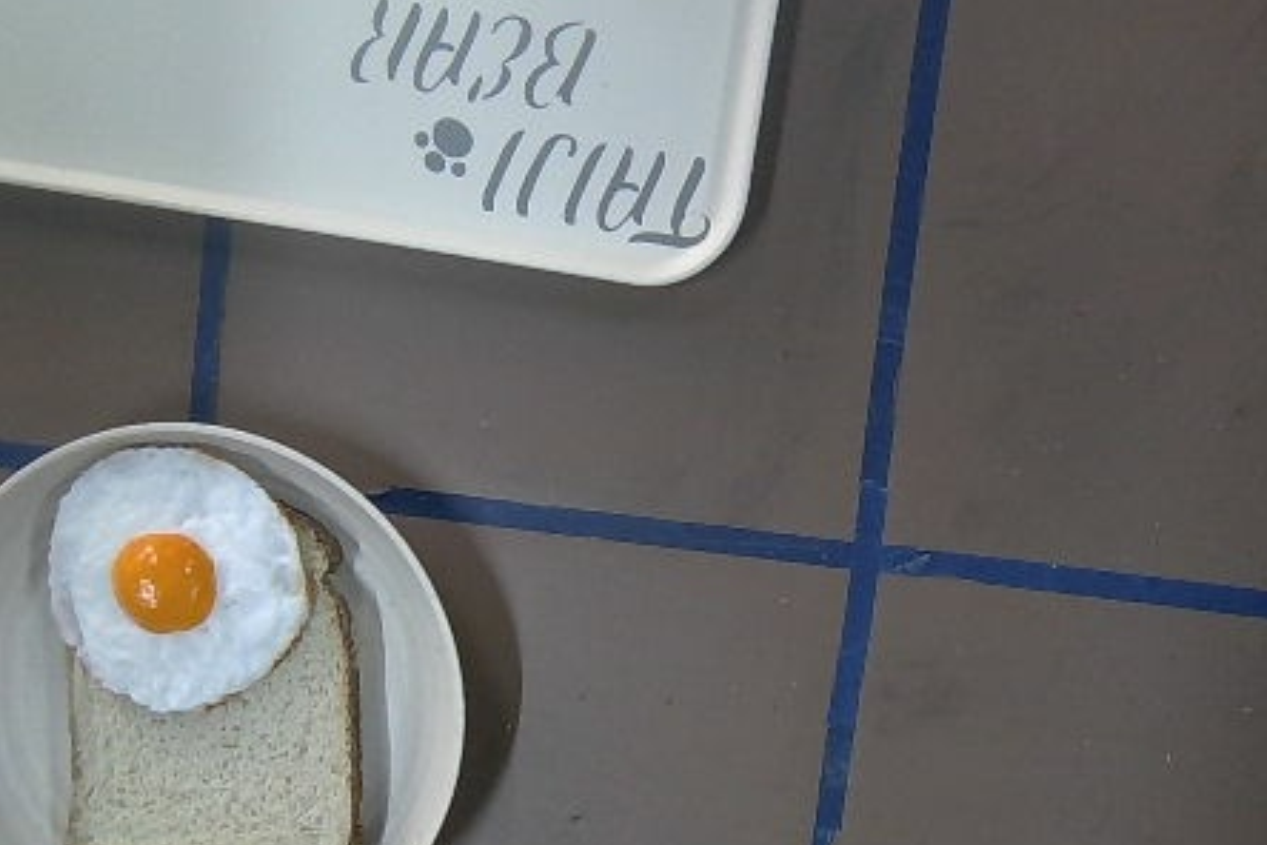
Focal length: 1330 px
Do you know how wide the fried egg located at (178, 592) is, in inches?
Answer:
roughly 3.6 inches
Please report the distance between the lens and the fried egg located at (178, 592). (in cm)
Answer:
Close to 46.0 centimetres.
